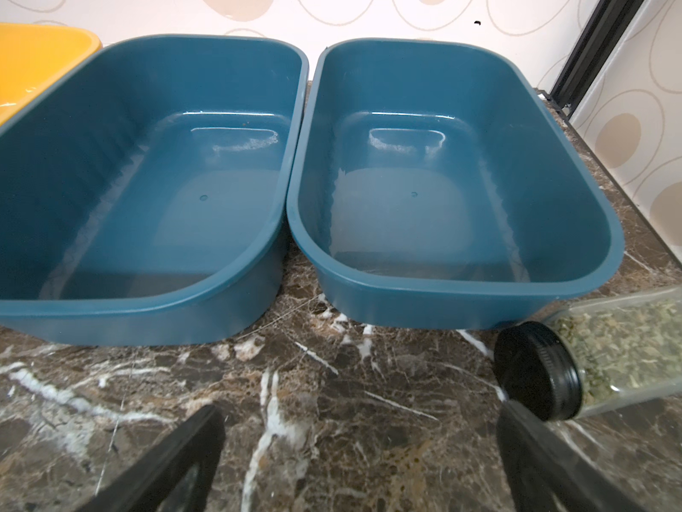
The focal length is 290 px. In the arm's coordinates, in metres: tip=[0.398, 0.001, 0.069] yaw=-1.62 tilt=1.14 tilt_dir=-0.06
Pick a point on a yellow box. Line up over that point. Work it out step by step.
Yellow box: at (25, 68)
Spot straight below the gripper: (357, 446)
Gap right in the image ≈ -0.299 m
Gap up in the image ≈ 0.254 m
Image right, in the arm's axes = (cos(yaw), sin(yaw)) = (cos(-1.62), sin(-1.62)) = (-0.049, -0.999)
Image up, in the arm's axes = (-sin(yaw), cos(yaw)) = (0.999, -0.049)
Move = gap right × image right + gap up × image up = -0.299 × (-0.049, -0.999) + 0.254 × (0.999, -0.049) = (0.268, 0.286) m
Target = tip + move = (0.398, 0.001) + (0.268, 0.286) = (0.666, 0.287) m
Distance to move = √(0.268² + 0.286²) = 0.392 m
Already lined up (within 0.02 m)? 0.392 ≥ 0.02, so no
